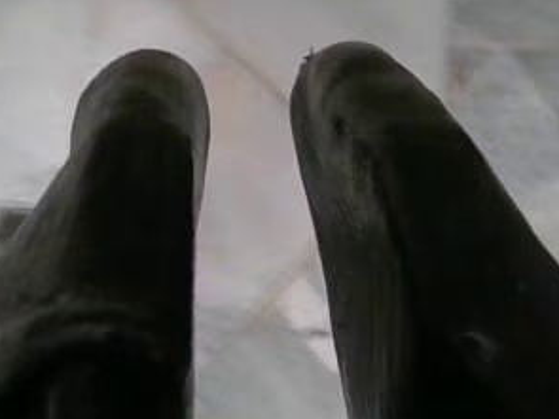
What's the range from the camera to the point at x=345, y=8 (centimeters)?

62.8 centimetres

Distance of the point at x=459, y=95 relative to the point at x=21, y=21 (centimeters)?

36.7 centimetres

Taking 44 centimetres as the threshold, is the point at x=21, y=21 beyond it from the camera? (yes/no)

yes

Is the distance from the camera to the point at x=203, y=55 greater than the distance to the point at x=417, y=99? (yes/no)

yes

